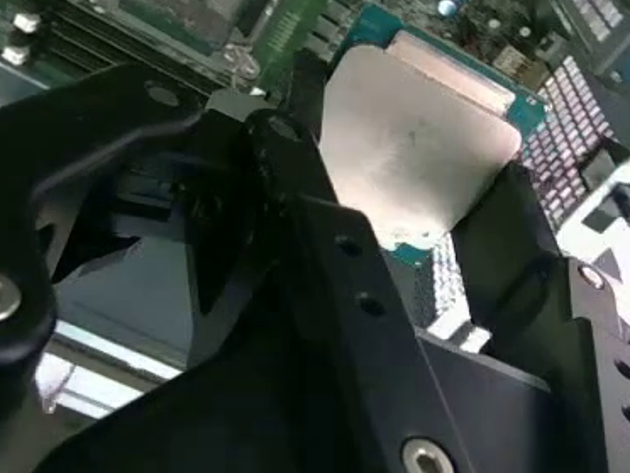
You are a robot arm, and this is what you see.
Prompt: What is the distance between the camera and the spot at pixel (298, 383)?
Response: ~7.6 cm

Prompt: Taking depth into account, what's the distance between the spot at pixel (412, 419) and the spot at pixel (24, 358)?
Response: ~3.6 cm

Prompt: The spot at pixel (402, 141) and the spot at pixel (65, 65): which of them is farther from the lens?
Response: The spot at pixel (65, 65)

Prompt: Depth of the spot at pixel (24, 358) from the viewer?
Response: ~6.2 cm

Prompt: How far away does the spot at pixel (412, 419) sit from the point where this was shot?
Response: ~6.6 cm

